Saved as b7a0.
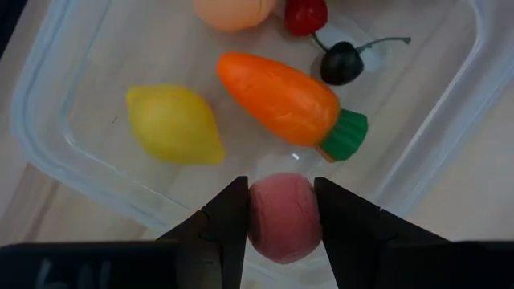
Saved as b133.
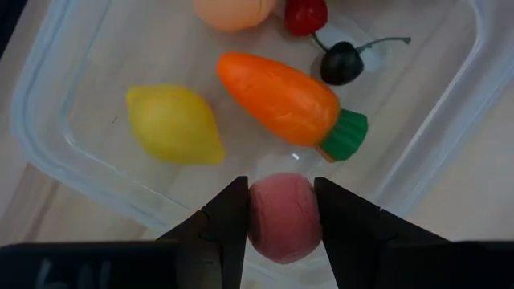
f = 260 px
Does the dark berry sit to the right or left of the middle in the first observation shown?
right

